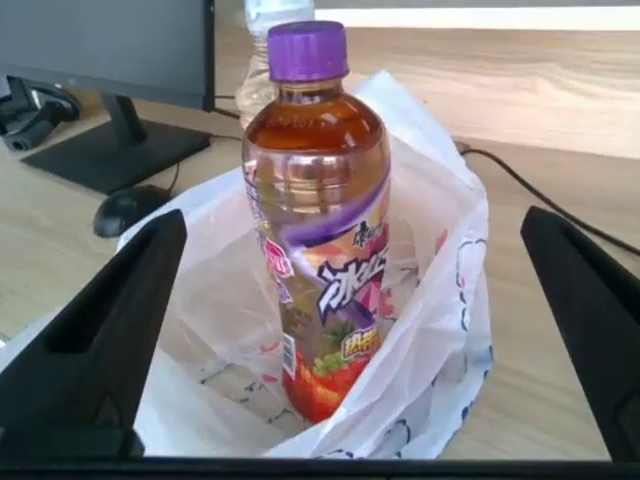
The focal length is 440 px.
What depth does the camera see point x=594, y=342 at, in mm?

91

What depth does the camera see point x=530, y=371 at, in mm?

284

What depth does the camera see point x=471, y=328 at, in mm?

268

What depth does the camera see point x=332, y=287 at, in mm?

186

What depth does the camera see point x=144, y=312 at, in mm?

93

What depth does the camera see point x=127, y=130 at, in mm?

622

